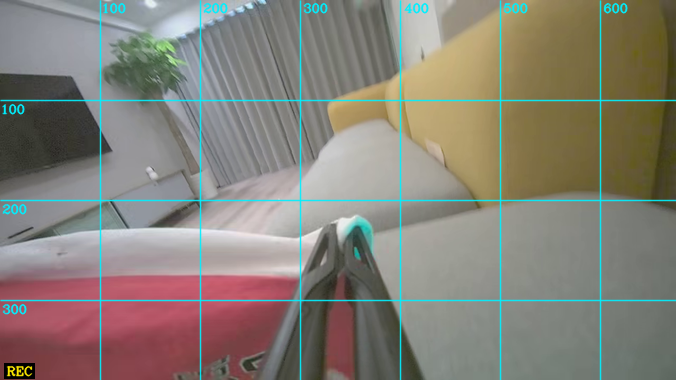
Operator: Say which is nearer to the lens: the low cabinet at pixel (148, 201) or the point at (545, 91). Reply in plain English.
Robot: The low cabinet at pixel (148, 201) and the point at (545, 91) differ in depth, and the closer of them is the point at (545, 91).
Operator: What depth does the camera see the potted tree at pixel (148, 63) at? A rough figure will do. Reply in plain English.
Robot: As far as I can tell, the potted tree at pixel (148, 63) is 2.8 metres from the camera.
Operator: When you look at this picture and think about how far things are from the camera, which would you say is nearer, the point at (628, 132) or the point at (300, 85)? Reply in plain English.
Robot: Looking at the point at (628, 132) and the point at (300, 85), what sits nearer the lens is the point at (628, 132).
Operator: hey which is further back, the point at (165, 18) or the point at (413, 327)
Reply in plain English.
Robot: In terms of distance to the camera, between the point at (165, 18) and the point at (413, 327) the larger belongs to the point at (165, 18).
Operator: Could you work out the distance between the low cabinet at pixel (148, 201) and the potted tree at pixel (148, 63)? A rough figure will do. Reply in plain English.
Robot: The Euclidean distance from the low cabinet at pixel (148, 201) to the potted tree at pixel (148, 63) measures 1.6 metres.
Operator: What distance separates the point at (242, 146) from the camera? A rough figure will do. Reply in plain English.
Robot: The point at (242, 146) is at a depth of 4.0 metres.
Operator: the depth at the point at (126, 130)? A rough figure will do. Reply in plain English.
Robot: The distance from the camera to the point at (126, 130) is 2.8 metres.
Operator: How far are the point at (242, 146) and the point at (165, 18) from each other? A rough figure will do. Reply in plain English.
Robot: Measured in 3D, the distance from the point at (242, 146) to the point at (165, 18) is 1.9 metres.
